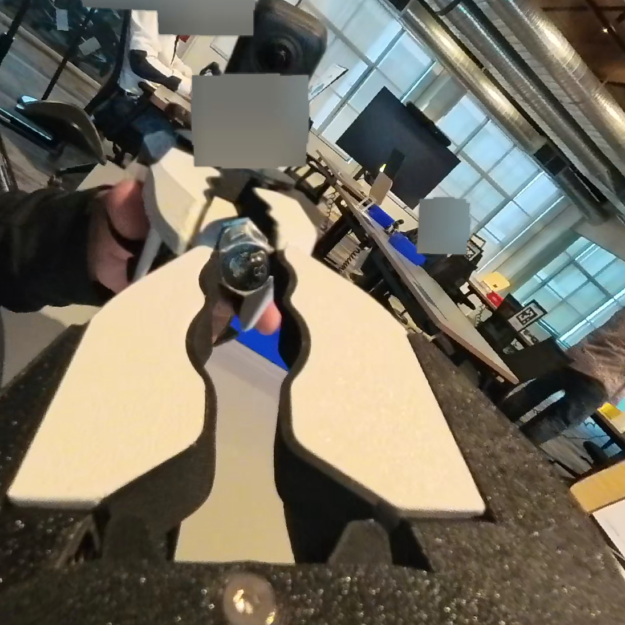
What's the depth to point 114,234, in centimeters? 25.4 centimeters
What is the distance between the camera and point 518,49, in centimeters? 468.5 centimeters
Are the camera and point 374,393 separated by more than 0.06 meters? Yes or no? yes
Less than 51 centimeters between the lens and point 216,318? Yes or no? yes
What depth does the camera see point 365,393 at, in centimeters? 8.2 centimeters
